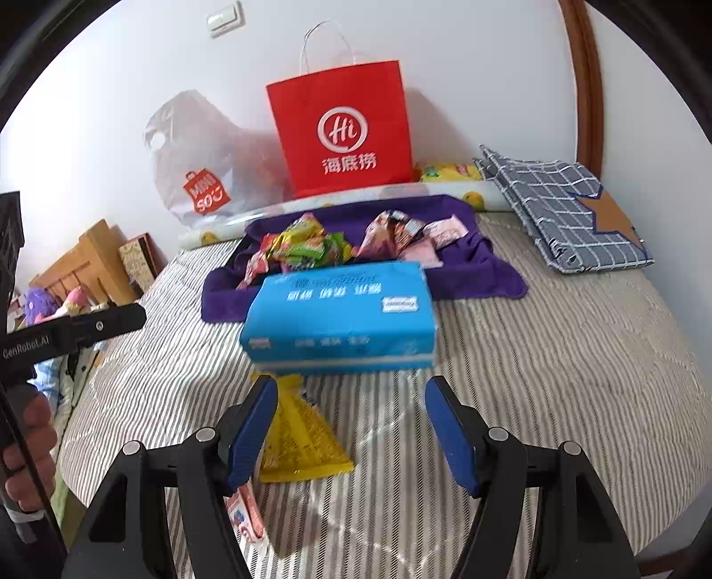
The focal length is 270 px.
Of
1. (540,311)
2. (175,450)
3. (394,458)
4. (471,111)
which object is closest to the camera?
(175,450)

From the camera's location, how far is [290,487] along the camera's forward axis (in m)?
0.166

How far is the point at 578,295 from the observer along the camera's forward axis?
249 mm

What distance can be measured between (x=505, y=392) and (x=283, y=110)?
509 millimetres

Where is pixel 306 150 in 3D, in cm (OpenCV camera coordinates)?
(-8.1, -28.5, 42.6)

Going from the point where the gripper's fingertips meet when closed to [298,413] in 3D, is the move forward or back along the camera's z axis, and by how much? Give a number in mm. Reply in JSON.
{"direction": "forward", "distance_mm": 37}

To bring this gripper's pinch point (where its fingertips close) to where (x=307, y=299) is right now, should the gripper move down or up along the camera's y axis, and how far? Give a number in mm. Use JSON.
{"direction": "up", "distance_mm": 45}

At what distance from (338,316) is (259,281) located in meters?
0.172

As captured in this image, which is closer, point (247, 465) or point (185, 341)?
point (247, 465)

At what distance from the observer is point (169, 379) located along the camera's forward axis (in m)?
0.258

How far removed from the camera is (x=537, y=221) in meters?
0.297

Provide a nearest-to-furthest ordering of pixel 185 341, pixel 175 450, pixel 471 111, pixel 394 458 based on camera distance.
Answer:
pixel 175 450 → pixel 394 458 → pixel 185 341 → pixel 471 111

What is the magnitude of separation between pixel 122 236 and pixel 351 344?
39.16 inches

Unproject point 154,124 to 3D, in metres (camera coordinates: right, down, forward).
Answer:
(-0.341, -0.322, 0.297)

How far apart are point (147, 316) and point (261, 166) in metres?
0.347

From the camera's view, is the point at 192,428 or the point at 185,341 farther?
the point at 185,341

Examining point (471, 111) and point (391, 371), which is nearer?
point (391, 371)

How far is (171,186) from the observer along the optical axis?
432mm

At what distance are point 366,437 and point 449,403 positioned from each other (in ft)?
0.408

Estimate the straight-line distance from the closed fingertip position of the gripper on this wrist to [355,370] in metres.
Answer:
0.101

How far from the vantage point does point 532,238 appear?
322mm

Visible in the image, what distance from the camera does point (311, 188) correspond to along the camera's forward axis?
1.572ft

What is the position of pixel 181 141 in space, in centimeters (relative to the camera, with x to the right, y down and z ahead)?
(-29.8, -29.4, 34.3)

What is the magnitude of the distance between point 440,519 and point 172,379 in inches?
11.59

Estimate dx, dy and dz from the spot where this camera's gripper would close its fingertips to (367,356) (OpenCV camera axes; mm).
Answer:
(12, 0, 83)

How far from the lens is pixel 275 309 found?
223 mm

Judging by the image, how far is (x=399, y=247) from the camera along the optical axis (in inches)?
12.14
